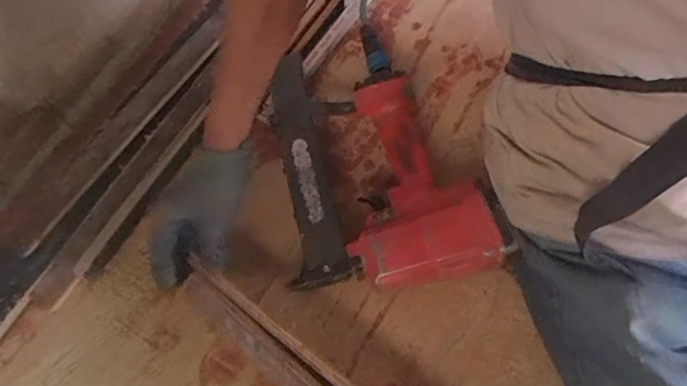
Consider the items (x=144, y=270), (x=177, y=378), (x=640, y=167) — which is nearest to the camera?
(x=640, y=167)

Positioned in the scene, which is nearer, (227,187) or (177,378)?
(227,187)

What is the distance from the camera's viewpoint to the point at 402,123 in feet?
1.862

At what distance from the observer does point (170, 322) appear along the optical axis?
0.548m

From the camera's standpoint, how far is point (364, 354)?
1.693 ft

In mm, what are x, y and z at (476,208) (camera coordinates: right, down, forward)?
(135, 16, 494)

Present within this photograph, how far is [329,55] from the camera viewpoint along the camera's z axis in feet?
2.192

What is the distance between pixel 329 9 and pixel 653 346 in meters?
0.555

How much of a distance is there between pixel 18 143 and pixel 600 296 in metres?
0.706

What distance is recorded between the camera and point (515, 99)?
424mm

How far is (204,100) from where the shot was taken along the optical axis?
641 millimetres

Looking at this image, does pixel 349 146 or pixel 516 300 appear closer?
pixel 516 300

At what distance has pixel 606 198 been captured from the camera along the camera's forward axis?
38.3cm

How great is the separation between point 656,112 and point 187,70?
54.6 centimetres

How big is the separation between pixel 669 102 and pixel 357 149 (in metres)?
0.347

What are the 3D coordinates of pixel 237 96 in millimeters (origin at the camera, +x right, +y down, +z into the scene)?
(-96, -87, 439)

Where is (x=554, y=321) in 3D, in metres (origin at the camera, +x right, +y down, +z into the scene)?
(0.204, 0.124, 0.470)

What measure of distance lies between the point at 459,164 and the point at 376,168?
0.102 meters

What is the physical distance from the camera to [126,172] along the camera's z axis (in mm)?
610

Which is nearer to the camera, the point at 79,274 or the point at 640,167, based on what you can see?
the point at 640,167

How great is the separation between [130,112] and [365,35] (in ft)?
1.056

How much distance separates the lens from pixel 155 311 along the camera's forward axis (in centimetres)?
55.5

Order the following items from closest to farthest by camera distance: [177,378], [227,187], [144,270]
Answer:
[227,187] → [177,378] → [144,270]
